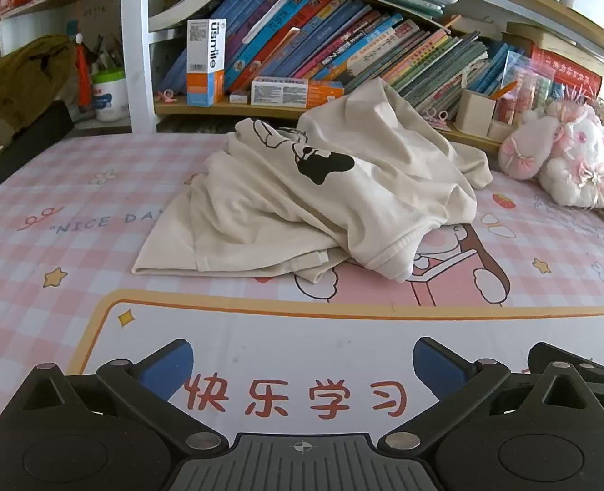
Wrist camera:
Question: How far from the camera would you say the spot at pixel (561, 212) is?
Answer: About 16.6 inches.

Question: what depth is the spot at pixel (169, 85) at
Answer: 20.9 inches, roughly.

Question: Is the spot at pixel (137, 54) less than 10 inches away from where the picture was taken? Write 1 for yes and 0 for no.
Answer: 0

